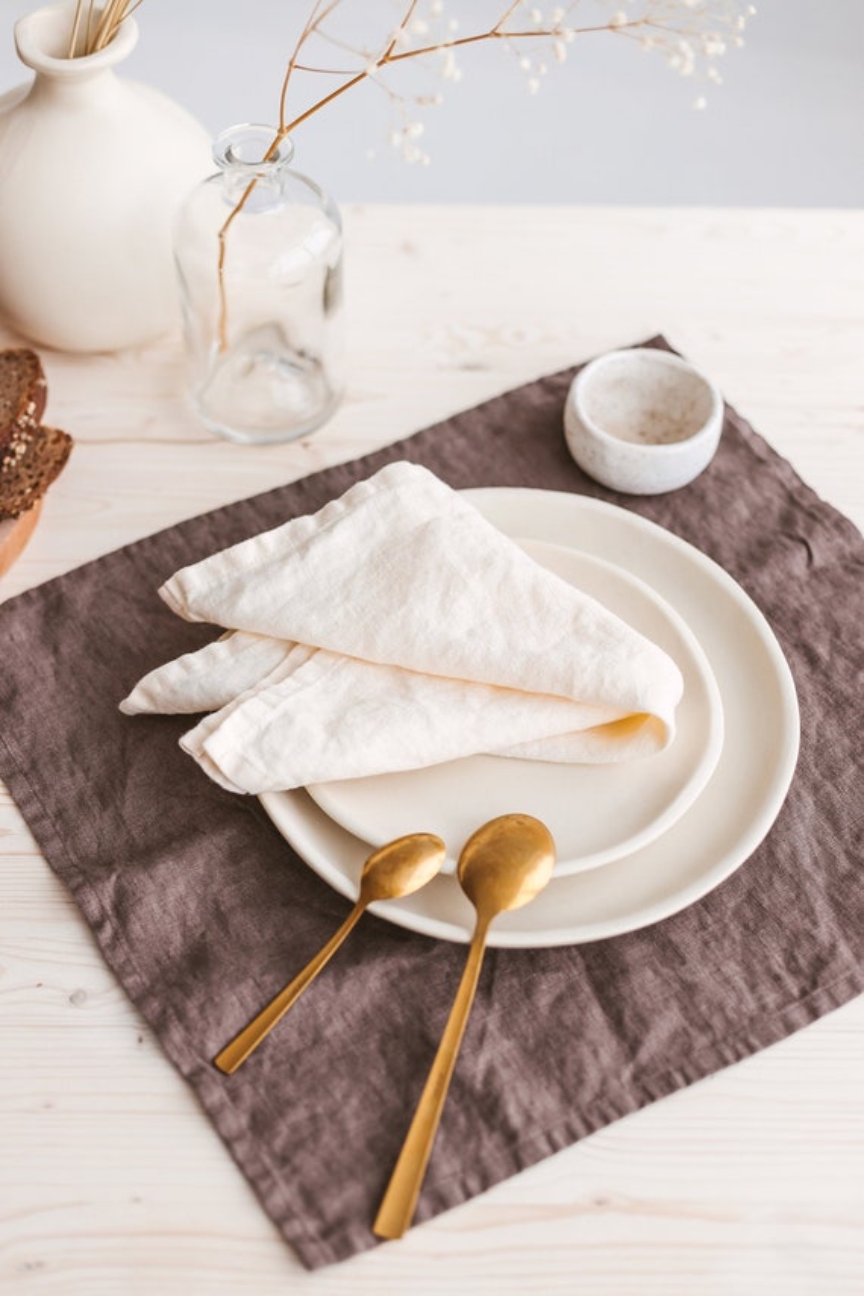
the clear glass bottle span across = 3 inches
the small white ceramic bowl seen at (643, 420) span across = 3 inches
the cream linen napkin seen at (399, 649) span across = 5 inches
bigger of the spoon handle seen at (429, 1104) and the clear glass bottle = the clear glass bottle
